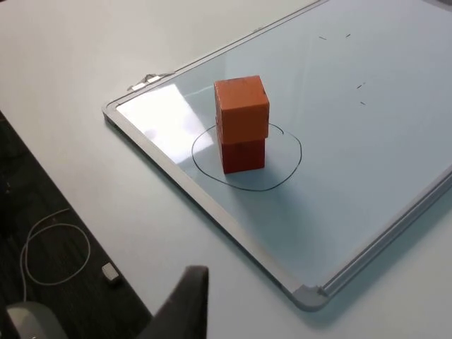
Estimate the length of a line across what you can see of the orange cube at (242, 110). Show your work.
True size ≈ 6.9 cm
Edges: (238, 78), (246, 141)
Size in the image = √((246 - 238)² + (141 - 78)²) = 64 px
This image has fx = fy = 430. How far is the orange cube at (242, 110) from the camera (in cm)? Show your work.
Depth = focal length × true size / size in the image = 430 × 6.9 / 64 = 46.4 cm
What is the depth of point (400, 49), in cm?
67.7
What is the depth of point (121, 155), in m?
0.552
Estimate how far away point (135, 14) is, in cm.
79.1
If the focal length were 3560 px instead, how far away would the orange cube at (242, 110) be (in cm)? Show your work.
Depth = focal length × true size / size in the image = 3560 × 6.9 / 64 = 383.8 cm
